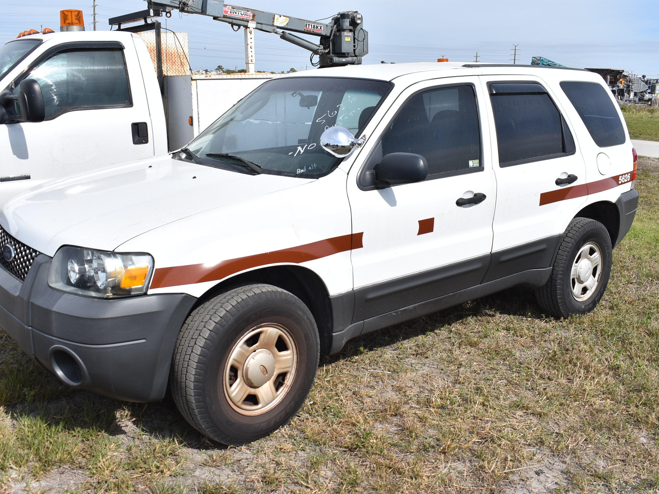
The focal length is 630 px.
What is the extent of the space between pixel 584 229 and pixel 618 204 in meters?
0.52

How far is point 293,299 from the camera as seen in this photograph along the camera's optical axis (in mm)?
3048

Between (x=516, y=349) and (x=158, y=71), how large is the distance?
16.7ft

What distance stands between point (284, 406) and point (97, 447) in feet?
2.93

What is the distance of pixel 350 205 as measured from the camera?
10.7ft

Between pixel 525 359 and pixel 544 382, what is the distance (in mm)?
321

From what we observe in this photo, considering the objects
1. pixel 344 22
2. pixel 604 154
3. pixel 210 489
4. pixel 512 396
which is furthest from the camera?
pixel 344 22

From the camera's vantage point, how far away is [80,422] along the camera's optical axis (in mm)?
3143

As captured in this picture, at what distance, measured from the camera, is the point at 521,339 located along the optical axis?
444 cm

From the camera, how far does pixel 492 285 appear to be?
4161mm

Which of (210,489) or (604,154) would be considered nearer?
(210,489)

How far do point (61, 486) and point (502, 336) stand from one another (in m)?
3.00

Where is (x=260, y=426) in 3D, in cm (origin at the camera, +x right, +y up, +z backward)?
(-34, -87, -306)

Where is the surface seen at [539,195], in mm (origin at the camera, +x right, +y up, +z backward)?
(1388, 340, -4187)

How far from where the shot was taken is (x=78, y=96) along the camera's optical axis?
560 centimetres

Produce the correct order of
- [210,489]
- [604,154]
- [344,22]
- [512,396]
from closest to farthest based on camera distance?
[210,489]
[512,396]
[604,154]
[344,22]

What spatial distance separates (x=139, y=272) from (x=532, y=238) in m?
2.71

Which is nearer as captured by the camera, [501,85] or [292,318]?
[292,318]

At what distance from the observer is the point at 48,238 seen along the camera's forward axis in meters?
2.85

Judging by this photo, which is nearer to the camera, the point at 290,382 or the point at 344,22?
the point at 290,382

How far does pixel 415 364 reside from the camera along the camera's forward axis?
4024mm

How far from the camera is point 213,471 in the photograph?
9.44 feet

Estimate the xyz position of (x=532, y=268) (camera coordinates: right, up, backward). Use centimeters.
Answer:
(140, -15, -438)
